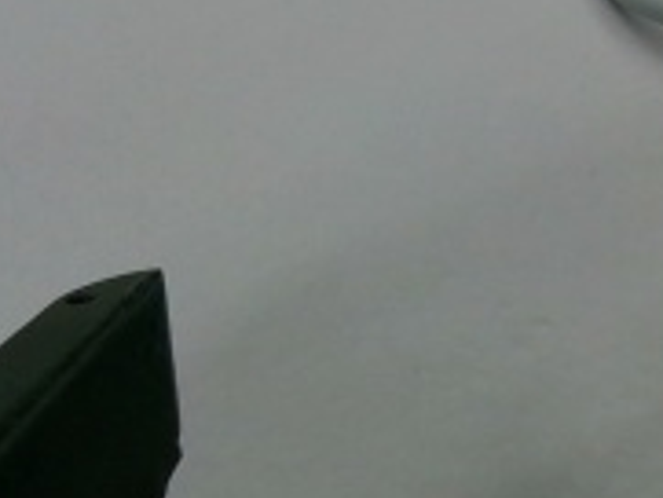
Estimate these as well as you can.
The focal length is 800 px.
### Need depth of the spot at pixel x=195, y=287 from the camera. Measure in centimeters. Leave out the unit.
18.1

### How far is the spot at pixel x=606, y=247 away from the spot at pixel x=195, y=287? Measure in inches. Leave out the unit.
3.5

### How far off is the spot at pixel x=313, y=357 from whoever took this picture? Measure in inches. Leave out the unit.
6.5

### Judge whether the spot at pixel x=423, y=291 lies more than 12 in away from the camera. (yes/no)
no

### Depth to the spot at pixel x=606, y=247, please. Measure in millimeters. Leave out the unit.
162

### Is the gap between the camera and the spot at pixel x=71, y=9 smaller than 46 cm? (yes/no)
yes

